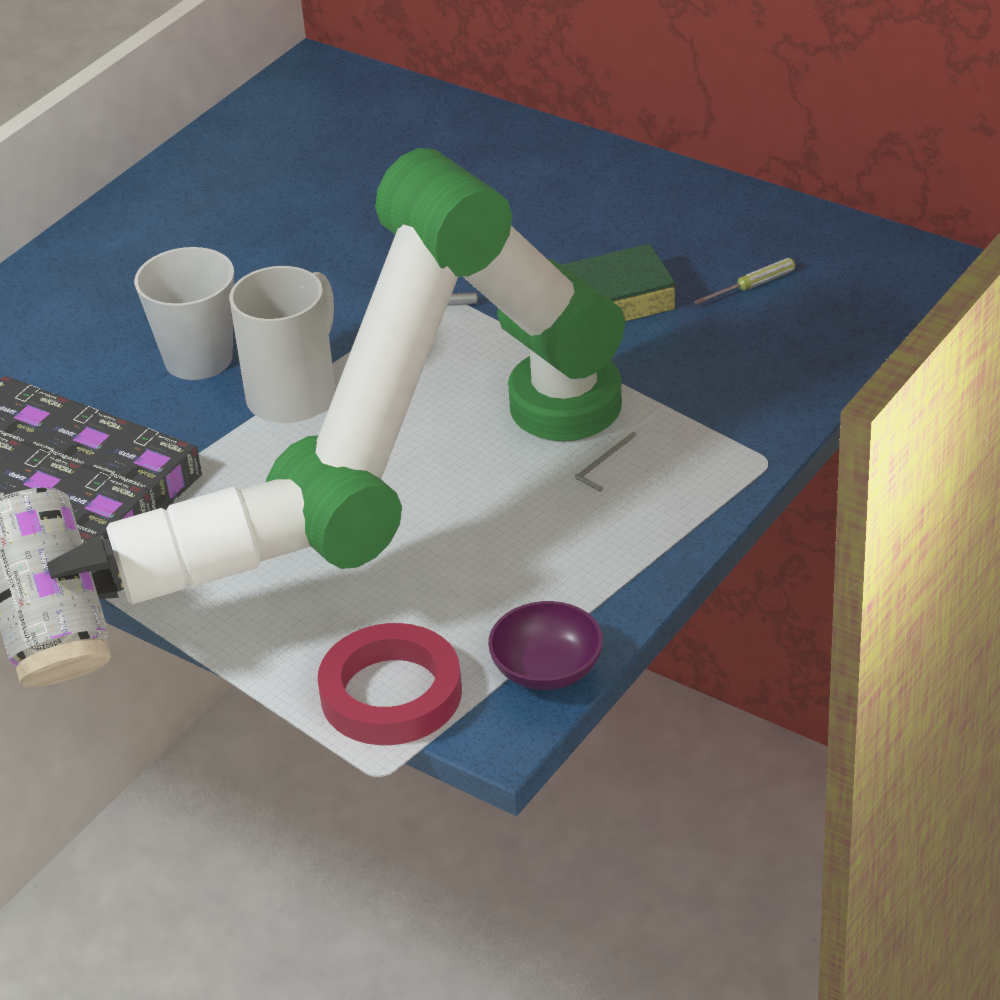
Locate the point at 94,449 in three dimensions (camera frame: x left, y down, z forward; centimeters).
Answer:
(35.6, -4.4, 217.1)

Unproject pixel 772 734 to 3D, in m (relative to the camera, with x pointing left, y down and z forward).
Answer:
(-0.327, 0.282, 2.971)

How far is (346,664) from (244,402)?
0.388 metres

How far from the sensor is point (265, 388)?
2.217m

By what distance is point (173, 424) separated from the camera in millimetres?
2250

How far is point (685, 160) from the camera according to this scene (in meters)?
2.528

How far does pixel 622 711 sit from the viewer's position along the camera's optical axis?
9.893 feet

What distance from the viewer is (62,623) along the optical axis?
1.903m

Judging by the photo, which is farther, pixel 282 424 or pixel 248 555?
pixel 282 424

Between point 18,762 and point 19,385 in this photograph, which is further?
point 18,762

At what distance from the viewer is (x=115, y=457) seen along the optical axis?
2161mm

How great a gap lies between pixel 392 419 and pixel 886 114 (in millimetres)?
665

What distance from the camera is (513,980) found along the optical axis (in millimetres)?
2715

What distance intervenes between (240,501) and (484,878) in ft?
3.273

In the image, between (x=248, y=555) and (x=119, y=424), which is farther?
(x=119, y=424)

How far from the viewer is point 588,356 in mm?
2147

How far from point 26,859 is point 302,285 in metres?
0.939
